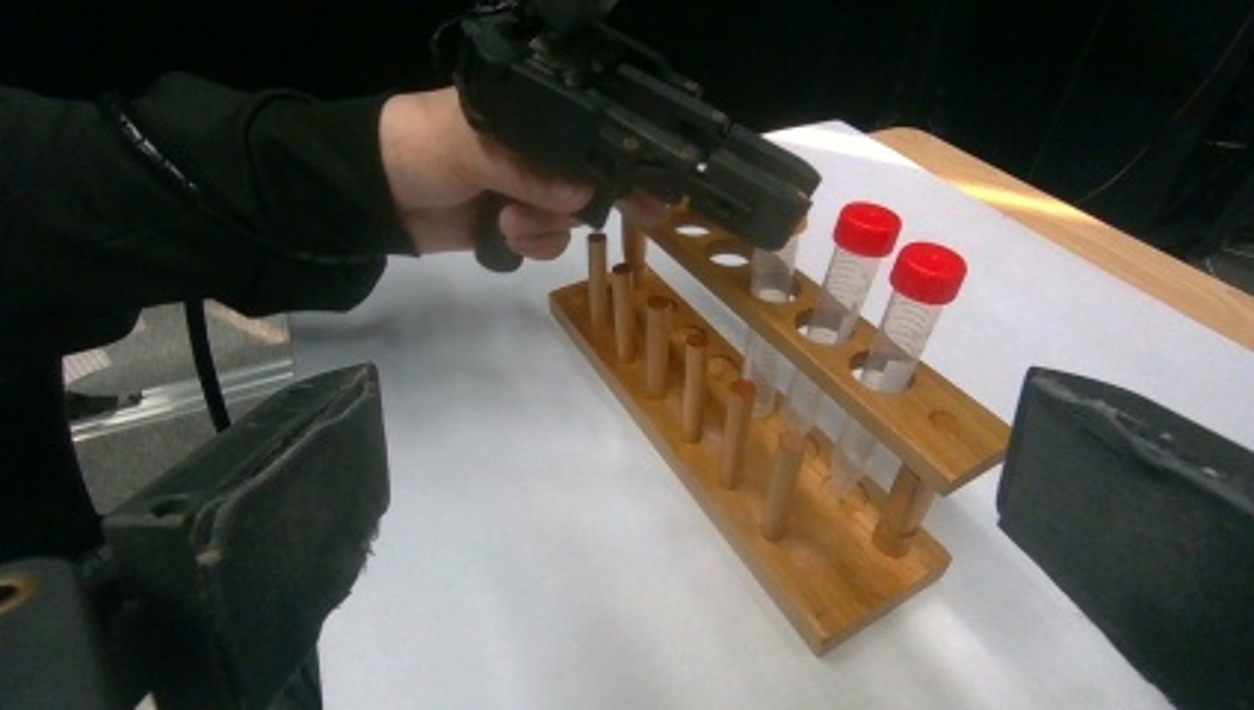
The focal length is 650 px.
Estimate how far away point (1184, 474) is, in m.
0.063
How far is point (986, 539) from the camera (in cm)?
27.5
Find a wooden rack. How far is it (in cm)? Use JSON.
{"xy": [841, 554], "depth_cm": 25.3}
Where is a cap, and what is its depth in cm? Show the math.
Pixel: (930, 270)
Edges: (898, 262), (960, 283)
Apparent size = √((960 − 898)² + (283 − 262)²) = 65 px
Physical size ≈ 1.9 cm
Depth = focal length × physical size / apparent size = 650 × 1.9 / 65 = 19.0 cm
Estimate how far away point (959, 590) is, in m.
0.258
